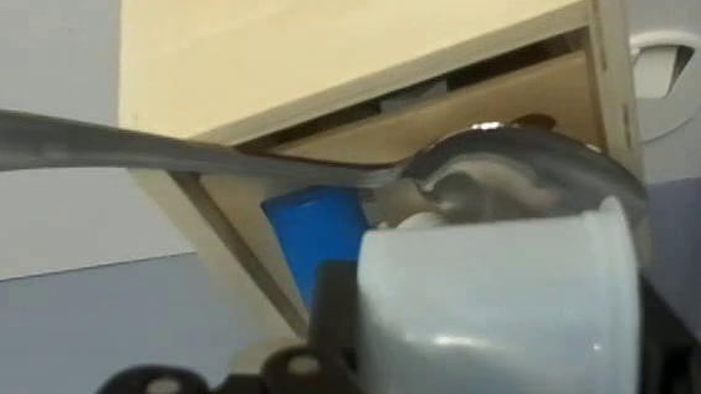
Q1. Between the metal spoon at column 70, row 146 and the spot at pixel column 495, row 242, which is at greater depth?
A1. the metal spoon at column 70, row 146

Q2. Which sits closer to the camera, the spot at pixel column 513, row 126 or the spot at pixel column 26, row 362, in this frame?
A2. the spot at pixel column 513, row 126

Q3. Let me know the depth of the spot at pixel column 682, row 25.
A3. 44.0 centimeters

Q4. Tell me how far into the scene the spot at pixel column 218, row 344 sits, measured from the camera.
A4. 50.2 centimeters

